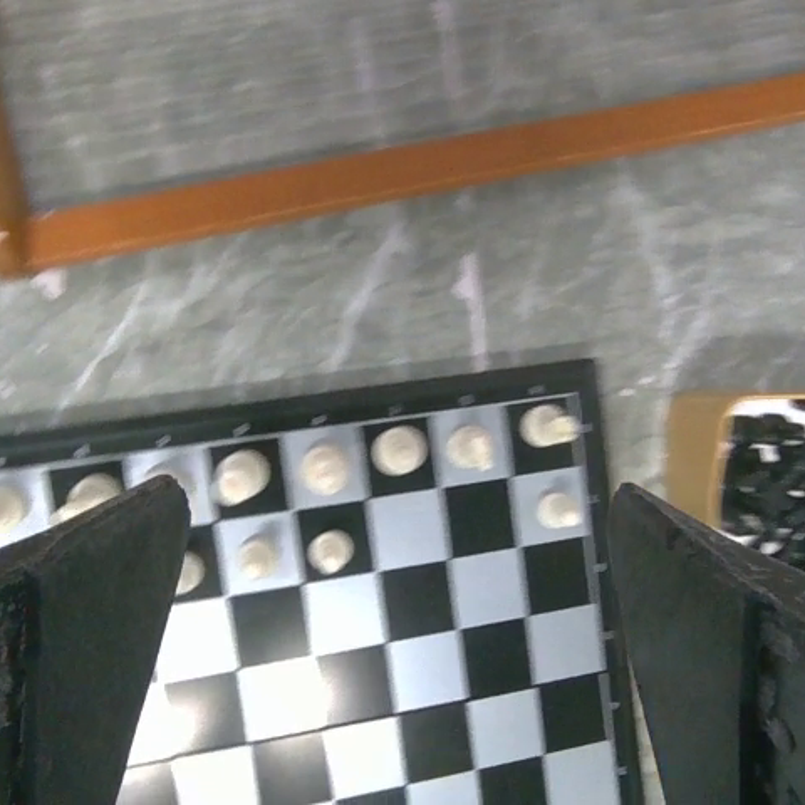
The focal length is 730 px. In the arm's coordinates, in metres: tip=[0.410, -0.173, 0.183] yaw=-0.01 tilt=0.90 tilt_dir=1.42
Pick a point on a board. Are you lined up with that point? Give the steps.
Board: at (408, 678)
Where the gripper would land if it went straight down: (348, 446)
Error right in the image ≈ 0.027 m
Error up in the image ≈ -0.101 m
Image right, in the arm's axes = (cos(yaw), sin(yaw)) = (cos(-0.01), sin(-0.01)) = (1.000, -0.010)
Image up, in the arm's axes = (-sin(yaw), cos(yaw)) = (0.010, 1.000)
Move = error right × image right + error up × image up = 0.027 × (1.000, -0.010) + (-0.101) × (0.010, 1.000) = (0.026, -0.101) m
Goal = tip + move = (0.410, -0.173) + (0.026, -0.101) = (0.436, -0.274) m
Length of the move = √(0.026² + (-0.101)²) = 0.104 m
Lined up (within 0.02 m)? 0.104 ≥ 0.02, so no
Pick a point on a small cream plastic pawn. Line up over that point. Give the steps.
Small cream plastic pawn: at (547, 426)
Where the gripper would land if it went straight down: (348, 446)
Error right in the image ≈ 0.086 m
Error up in the image ≈ 0.009 m
Image right, in the arm's axes = (cos(yaw), sin(yaw)) = (cos(-0.01), sin(-0.01)) = (1.000, -0.010)
Image up, in the arm's axes = (-sin(yaw), cos(yaw)) = (0.010, 1.000)
Move = error right × image right + error up × image up = 0.086 × (1.000, -0.010) + 0.009 × (0.010, 1.000) = (0.086, 0.008) m
Goal = tip + move = (0.410, -0.173) + (0.086, 0.008) = (0.496, -0.165) m
Length of the move = √(0.086² + 0.008²) = 0.086 m
Lined up to begin with (within 0.02 m)? 0.086 ≥ 0.02, so no
